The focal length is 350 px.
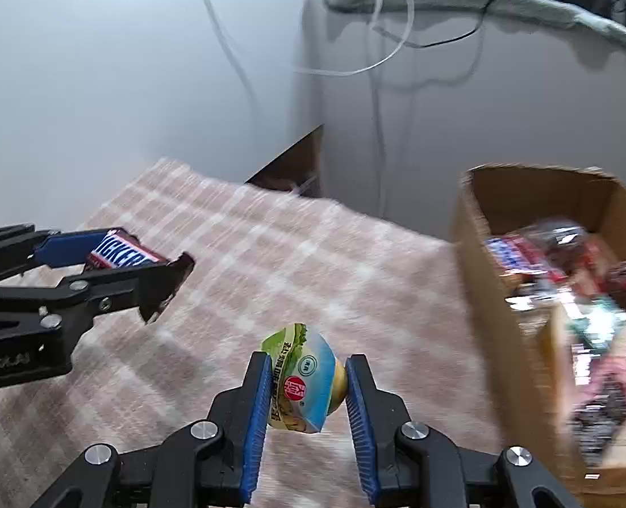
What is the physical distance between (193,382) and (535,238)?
0.24 metres

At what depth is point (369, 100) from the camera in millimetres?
609

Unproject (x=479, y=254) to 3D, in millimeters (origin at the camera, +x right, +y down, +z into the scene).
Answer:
(93, -1, 179)

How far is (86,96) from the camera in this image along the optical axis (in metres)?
0.29

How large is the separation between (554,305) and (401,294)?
0.326ft

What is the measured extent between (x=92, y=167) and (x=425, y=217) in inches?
24.02

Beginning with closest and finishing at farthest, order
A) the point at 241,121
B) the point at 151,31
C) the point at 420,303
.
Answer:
the point at 420,303
the point at 151,31
the point at 241,121

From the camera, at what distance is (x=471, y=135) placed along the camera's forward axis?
1.765 ft

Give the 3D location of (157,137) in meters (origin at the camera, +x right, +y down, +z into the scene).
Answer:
(-0.194, -0.150, 0.393)

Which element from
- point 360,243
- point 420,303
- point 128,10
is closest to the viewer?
point 420,303

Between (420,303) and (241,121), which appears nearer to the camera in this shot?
(420,303)

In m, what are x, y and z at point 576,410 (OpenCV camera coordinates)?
(0.108, 0.061, 0.101)

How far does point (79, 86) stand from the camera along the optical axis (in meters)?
0.28

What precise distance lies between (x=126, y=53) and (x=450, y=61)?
18.48 inches

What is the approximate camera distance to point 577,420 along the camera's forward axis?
9.7 centimetres

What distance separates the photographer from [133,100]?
13.49 inches

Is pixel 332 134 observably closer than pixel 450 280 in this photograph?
No

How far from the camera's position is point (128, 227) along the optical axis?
0.31 meters

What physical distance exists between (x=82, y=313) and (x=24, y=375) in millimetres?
34

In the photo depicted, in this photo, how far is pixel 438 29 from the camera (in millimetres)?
448

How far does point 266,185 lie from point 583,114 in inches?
25.18

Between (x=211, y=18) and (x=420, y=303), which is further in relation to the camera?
(x=211, y=18)

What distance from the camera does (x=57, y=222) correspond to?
1.014 feet
